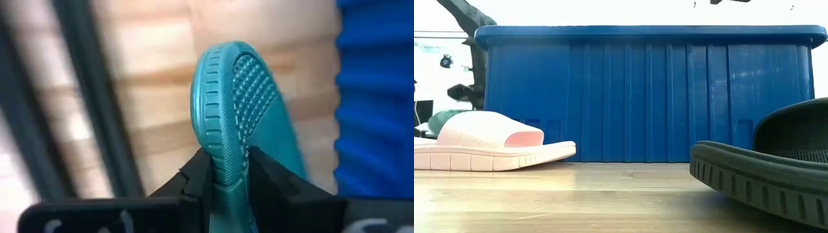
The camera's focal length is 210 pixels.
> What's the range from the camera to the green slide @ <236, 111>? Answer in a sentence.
The photo places the green slide @ <236, 111> at a depth of 9.8 cm.
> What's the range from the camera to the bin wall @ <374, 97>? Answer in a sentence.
The photo places the bin wall @ <374, 97> at a depth of 14.7 cm.
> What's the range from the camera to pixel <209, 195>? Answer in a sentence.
The photo places pixel <209, 195> at a depth of 8.1 cm.
